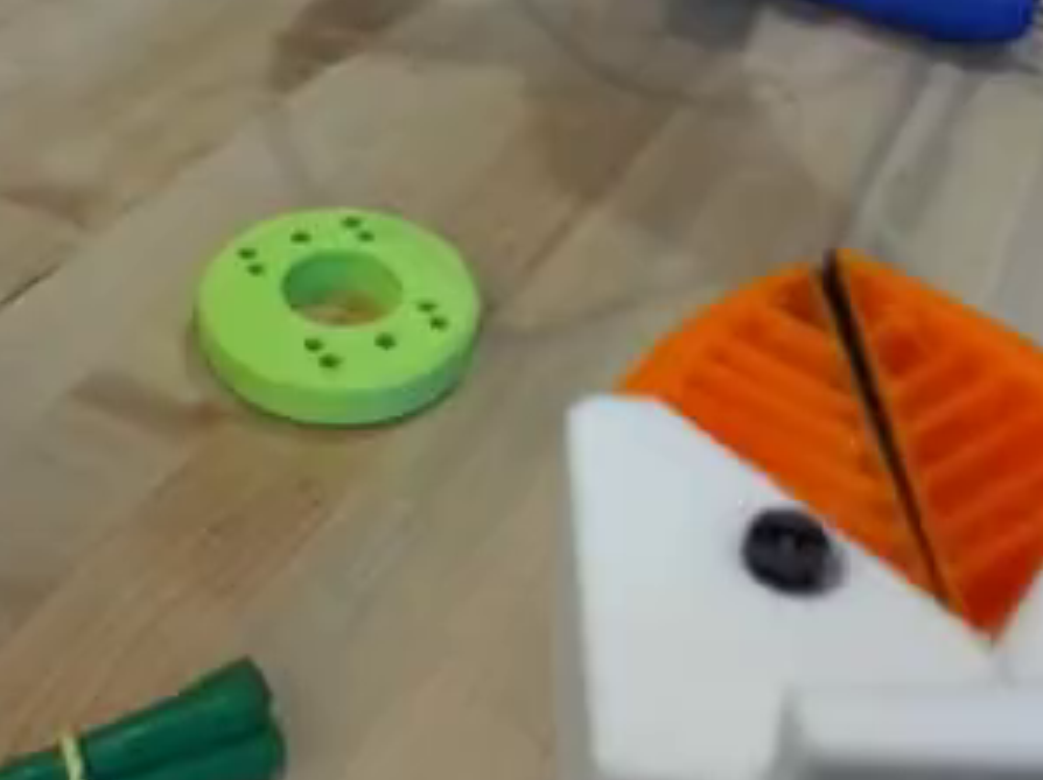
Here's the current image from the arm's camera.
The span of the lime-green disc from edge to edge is nine centimetres.
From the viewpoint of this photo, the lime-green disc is forty-two centimetres away.
